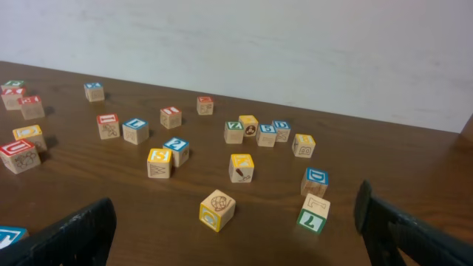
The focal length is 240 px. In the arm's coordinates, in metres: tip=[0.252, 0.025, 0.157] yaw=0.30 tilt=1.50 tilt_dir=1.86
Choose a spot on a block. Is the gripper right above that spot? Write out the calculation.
Block: pixel (217, 205)
Spot straight below the gripper: below the picture
Error right in the picture: about -0.006 m
Error up in the picture: about 0.135 m
Picture right, in the arm's axes = (cos(yaw), sin(yaw)) = (cos(0.30), sin(0.30)) = (0.955, 0.296)
Picture up, in the arm's axes = (-sin(yaw), cos(yaw)) = (-0.296, 0.955)
Move = error right * picture right + error up * picture up = -0.006 * (0.955, 0.296) + 0.135 * (-0.296, 0.955) = (-0.046, 0.127) m
Goal = tip + move = (0.252, 0.025) + (-0.046, 0.127) = (0.206, 0.152) m
Distance to move = sqrt((-0.046)^2 + 0.127^2) = 0.135 m
Lined up (within 0.02 m)? 0.135 >= 0.02, so no
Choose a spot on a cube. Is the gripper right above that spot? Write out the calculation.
Cube: pixel (314, 211)
Spot straight below the gripper: below the picture
Error right in the picture: about 0.110 m
Error up in the picture: about 0.140 m
Picture right, in the arm's axes = (cos(yaw), sin(yaw)) = (cos(0.30), sin(0.30)) = (0.955, 0.296)
Picture up, in the arm's axes = (-sin(yaw), cos(yaw)) = (-0.296, 0.955)
Move = error right * picture right + error up * picture up = 0.110 * (0.955, 0.296) + 0.140 * (-0.296, 0.955) = (0.064, 0.166) m
Goal = tip + move = (0.252, 0.025) + (0.064, 0.166) = (0.316, 0.191) m
Distance to move = sqrt(0.064^2 + 0.166^2) = 0.178 m
Lined up (within 0.02 m)? 0.178 >= 0.02, so no
